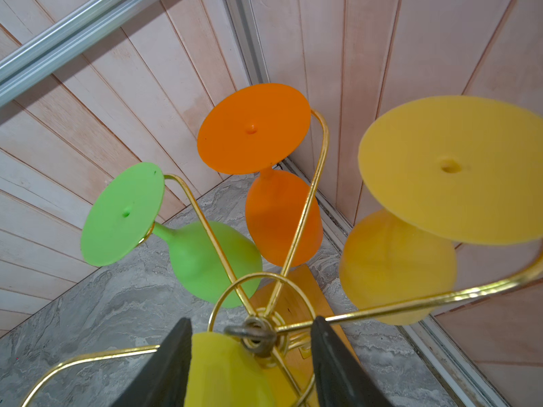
How far back from the lens is the surface at (249, 52)? Reply in plain English.
Answer:
Depth: 0.393 m.
Roughly how much farther back than the surface at (63, 30) is the surface at (13, 149)? Reply in plain English.
Answer:
My estimate is 0.080 m.
Estimate the camera's range to the surface at (119, 247). Reply in plain English.
Answer:
Estimated at 0.138 m.
How far is the surface at (306, 109) from me, looking through this camera? Reply in plain English.
Answer:
Estimated at 0.144 m.
Judging by depth only, is the surface at (93, 391) nearer to the viewer than the surface at (174, 338)? (yes/no)
Answer:
no
Between the surface at (63, 30) and the surface at (13, 149), what's the distance? Reply in plain English.
Answer:
Around 0.218 m.
